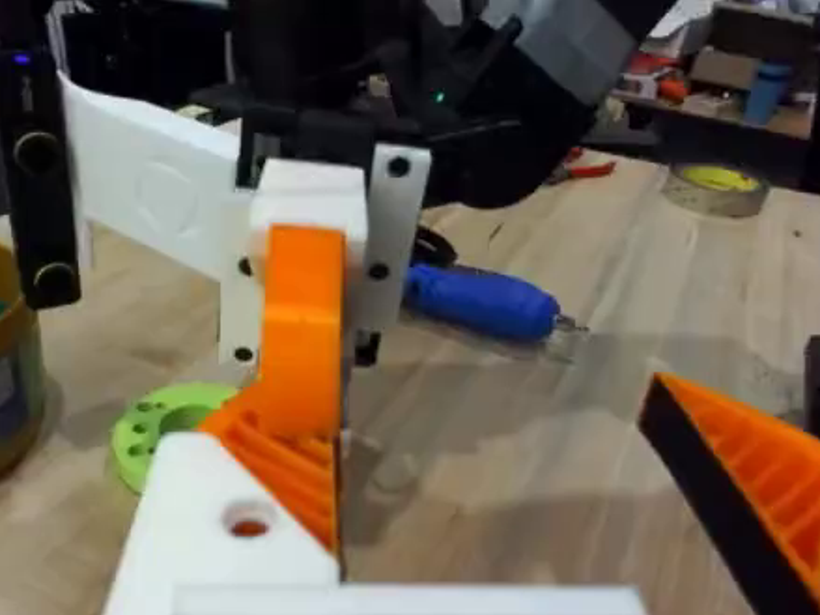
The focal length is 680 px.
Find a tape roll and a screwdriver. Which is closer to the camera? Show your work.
Tape roll: at (706, 187), depth ≈ 74.8 cm
Screwdriver: at (482, 300), depth ≈ 50.4 cm
Depths: 50.4 < 74.8
Answer: screwdriver
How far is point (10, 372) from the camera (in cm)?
35.2
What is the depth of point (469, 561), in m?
0.348
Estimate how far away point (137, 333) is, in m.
0.507
